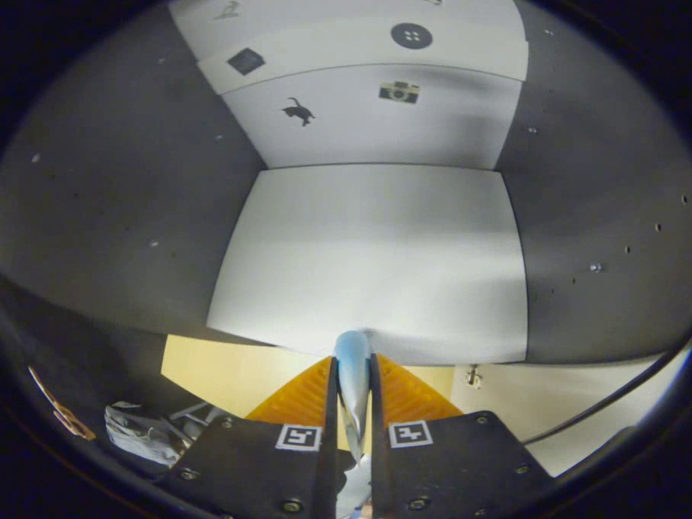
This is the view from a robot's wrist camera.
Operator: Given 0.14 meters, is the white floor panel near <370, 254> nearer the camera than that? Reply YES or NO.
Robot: NO.
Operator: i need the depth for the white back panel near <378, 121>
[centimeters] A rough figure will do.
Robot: 26 centimeters.
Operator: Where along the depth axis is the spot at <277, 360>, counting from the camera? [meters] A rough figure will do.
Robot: 0.52 meters.
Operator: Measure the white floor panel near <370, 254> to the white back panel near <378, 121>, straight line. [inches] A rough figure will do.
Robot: 7 inches.
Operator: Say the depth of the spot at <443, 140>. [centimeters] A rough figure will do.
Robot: 27 centimeters.
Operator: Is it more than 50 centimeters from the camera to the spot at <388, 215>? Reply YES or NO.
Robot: NO.
